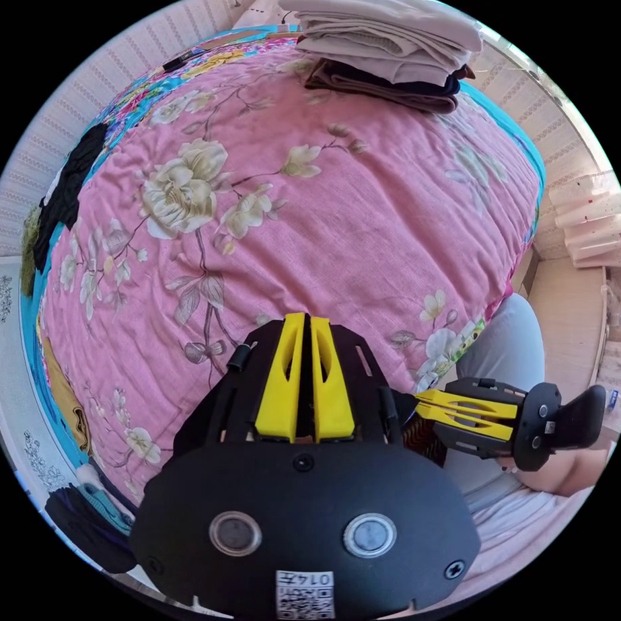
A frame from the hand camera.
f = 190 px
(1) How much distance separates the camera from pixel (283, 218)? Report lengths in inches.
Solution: roughly 8.1 in
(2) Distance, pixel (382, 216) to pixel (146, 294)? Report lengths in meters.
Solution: roughly 0.346 m
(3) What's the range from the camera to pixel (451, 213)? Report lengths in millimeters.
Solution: roughly 200 mm
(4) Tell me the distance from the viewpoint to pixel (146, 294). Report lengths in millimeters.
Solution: roughly 222 mm
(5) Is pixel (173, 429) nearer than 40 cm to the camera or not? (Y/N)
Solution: Y
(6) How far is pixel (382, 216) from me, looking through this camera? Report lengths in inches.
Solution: roughly 8.0 in
